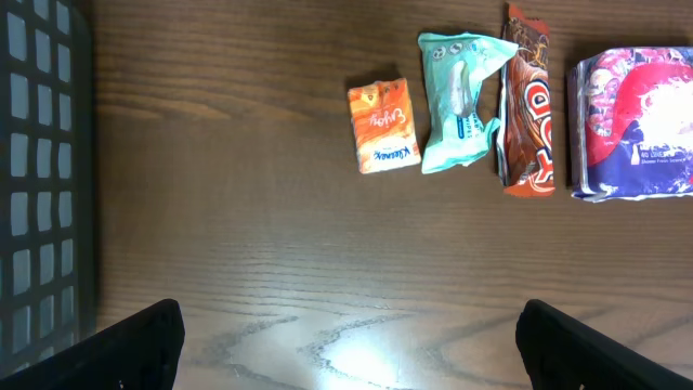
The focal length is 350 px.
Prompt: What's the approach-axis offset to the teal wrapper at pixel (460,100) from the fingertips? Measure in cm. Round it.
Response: 22

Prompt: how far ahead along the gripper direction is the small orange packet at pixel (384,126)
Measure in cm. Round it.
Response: 22

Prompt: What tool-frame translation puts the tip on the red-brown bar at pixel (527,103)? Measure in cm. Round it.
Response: 15 right, 1 up and 23 forward

